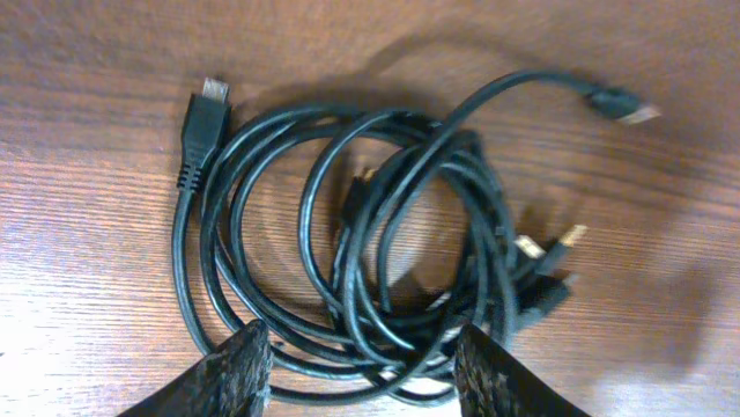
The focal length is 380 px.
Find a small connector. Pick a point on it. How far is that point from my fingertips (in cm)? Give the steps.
Where the fingertips would meet: at (367, 342), depth ≈ 9.5 cm
Small connector: at (209, 109), depth ≈ 14.9 cm
Forward = object depth - fingertip depth = 14.9 - 9.5 = 5.4 cm
Right of the fingertips ≈ -6.3 cm
Down from the fingertips ≈ -7.4 cm
Straight-line distance = √(forward² + right² + down²) = √(5.4² + (-6.3)² + (-7.4)²) = 11.1 cm
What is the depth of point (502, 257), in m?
0.168
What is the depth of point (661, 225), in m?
0.221
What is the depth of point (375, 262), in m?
0.186
